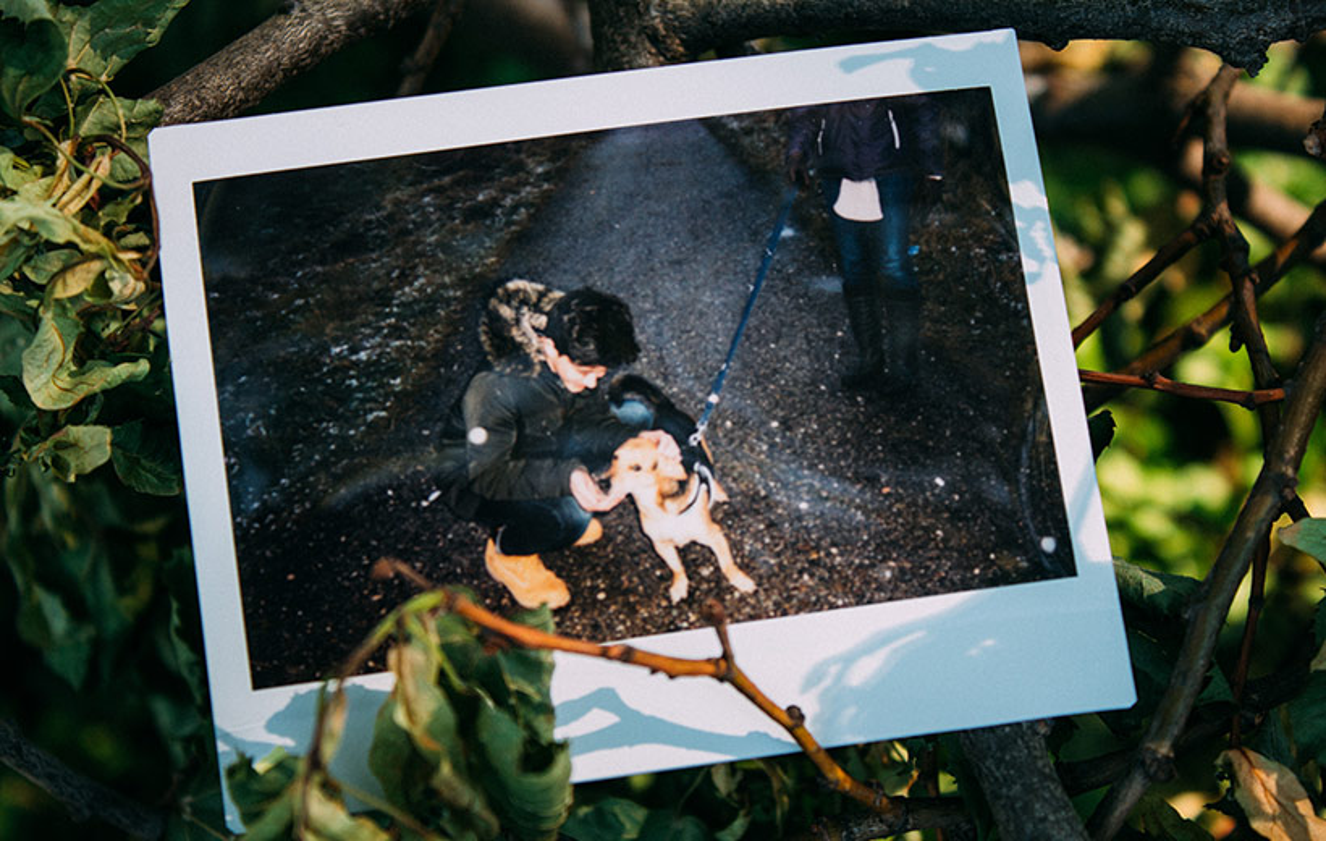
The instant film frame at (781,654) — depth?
16.6 cm or so.
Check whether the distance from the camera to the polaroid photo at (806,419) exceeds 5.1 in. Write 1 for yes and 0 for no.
1
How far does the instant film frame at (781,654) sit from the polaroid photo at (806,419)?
It comes to 2.9 cm.
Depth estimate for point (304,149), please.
About 17.1 cm from the camera.
